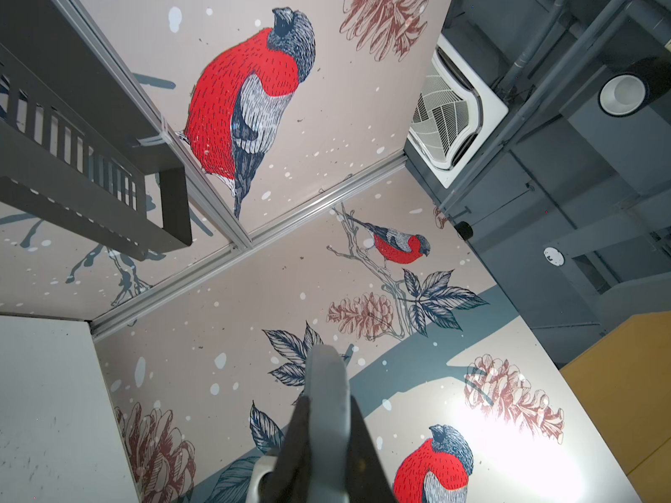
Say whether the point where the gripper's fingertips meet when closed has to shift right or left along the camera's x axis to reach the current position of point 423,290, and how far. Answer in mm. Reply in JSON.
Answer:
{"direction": "right", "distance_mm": 232}

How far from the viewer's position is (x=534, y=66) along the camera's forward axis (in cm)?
177.8

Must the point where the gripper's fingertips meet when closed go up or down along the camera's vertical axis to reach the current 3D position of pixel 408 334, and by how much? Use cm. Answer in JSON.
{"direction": "down", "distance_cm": 14.3}

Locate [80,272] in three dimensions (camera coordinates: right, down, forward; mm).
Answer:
(-504, 38, 539)

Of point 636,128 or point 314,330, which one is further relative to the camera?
point 636,128

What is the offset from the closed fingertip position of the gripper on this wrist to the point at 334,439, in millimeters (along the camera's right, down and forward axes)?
(4, -5, -23)

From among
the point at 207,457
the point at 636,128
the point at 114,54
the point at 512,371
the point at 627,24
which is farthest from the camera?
the point at 636,128

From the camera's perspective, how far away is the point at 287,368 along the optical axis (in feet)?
2.291

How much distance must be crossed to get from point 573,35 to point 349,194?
1667 mm

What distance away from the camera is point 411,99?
0.680 meters

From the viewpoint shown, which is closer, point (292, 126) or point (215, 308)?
point (292, 126)

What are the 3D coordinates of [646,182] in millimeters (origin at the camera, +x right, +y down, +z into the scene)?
(1644, -346, 1562)

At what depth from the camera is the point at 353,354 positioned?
0.707 metres

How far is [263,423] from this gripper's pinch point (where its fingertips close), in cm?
67.9

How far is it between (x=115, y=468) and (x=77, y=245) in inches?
16.72

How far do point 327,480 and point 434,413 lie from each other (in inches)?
28.13

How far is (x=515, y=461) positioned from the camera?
65.9 centimetres

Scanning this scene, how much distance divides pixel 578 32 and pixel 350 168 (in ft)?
5.338

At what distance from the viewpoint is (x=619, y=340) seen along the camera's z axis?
1.477 metres

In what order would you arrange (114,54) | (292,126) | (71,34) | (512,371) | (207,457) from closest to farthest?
(71,34)
(114,54)
(292,126)
(207,457)
(512,371)

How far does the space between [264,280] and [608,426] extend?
129.6 cm

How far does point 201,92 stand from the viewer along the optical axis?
0.380 metres

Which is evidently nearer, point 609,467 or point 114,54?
point 114,54

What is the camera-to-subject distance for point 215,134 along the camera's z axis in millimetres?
450

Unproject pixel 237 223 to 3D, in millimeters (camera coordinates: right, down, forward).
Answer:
(-223, -61, 632)

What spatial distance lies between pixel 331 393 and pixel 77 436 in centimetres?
70.6

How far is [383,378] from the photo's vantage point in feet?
2.272
